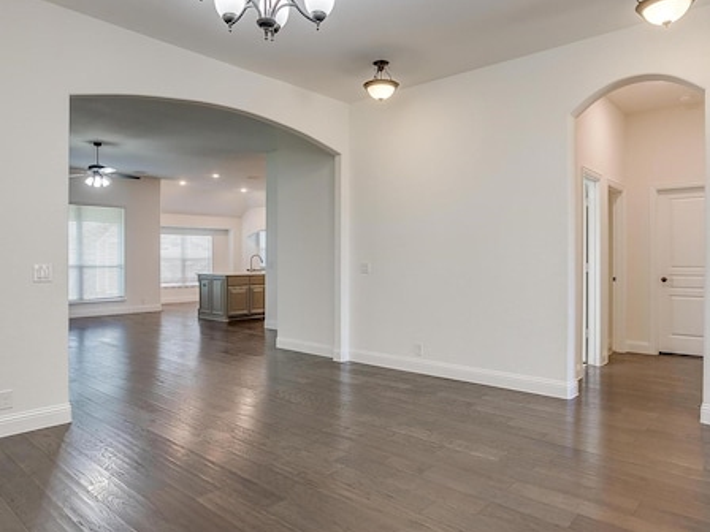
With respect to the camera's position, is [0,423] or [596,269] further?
[596,269]

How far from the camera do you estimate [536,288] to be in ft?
14.3

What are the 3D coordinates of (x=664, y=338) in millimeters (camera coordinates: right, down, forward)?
(3901, 907, 6260)

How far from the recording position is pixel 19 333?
320 cm

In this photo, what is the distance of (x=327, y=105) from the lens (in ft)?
17.9

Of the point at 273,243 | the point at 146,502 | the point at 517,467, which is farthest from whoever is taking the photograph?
the point at 273,243

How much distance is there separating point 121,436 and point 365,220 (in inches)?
134

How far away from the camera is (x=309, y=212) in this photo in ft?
20.4

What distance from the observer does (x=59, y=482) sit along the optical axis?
2.54 meters

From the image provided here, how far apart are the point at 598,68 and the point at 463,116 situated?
1216 mm

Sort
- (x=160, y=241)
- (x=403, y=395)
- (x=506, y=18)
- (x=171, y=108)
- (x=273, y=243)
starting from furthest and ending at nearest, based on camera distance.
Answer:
(x=160, y=241) > (x=273, y=243) > (x=171, y=108) > (x=403, y=395) > (x=506, y=18)

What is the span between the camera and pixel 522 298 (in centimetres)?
445

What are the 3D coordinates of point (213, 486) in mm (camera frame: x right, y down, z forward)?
(-767, 1186, 2535)

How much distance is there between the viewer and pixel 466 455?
9.94ft

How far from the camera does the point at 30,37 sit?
320 centimetres

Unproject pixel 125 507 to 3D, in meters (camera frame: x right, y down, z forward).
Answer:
(-1.13, 1.19, 2.31)

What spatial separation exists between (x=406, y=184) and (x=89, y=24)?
325 centimetres

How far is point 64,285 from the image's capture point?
3.40 m

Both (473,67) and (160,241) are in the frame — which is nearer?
(473,67)

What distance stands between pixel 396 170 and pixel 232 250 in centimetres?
1010

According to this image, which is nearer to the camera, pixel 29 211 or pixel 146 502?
pixel 146 502

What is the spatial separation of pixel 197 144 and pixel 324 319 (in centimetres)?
355

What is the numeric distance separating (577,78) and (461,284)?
81.6 inches
